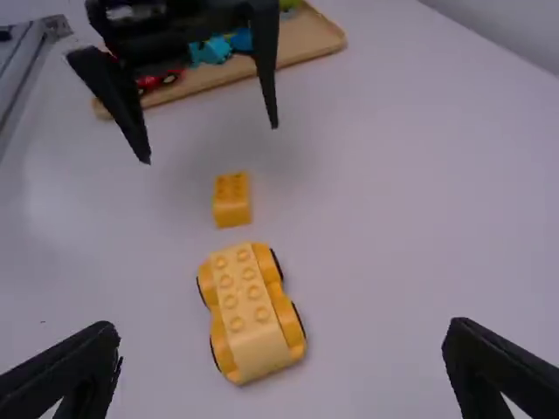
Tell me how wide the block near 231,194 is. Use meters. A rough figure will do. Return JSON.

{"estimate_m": 0.03}

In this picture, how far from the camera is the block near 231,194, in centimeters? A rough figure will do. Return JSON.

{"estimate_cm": 31}

